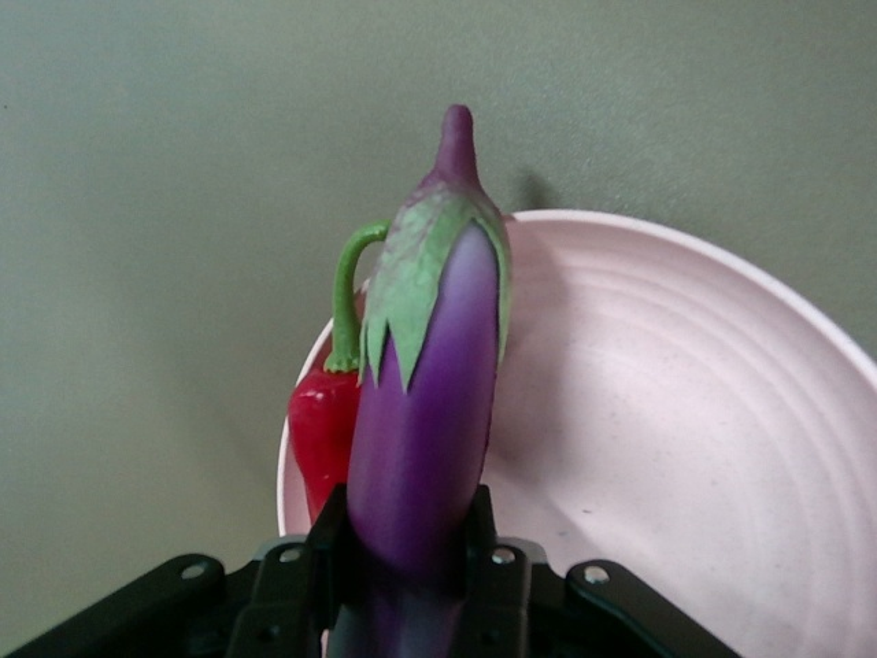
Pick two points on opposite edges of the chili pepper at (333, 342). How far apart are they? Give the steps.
Real size: about 9.5 cm
Endpoints: (307, 503), (352, 234)
Apparent size = sqrt((352 - 307)^2 + (503 - 234)^2) = 273 px
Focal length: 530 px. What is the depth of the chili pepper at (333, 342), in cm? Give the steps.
Distance from the camera = focal length * real size / apparent size = 530 * 9.5 / 273 = 18.4 cm
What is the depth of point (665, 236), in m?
0.138
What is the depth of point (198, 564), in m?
0.110
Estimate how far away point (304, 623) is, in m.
0.088
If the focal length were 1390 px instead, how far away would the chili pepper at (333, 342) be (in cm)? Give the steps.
Distance from the camera = focal length * real size / apparent size = 1390 * 9.5 / 273 = 48.4 cm
